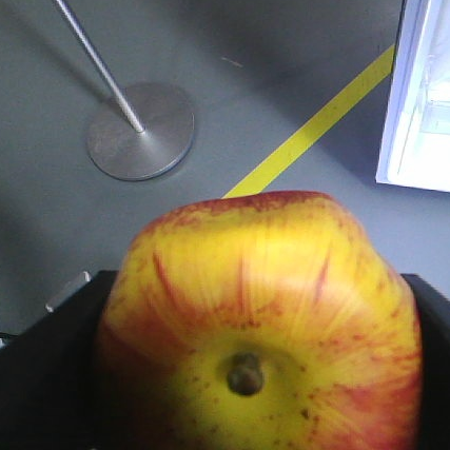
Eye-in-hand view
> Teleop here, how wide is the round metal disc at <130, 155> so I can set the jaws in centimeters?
About 26.3cm
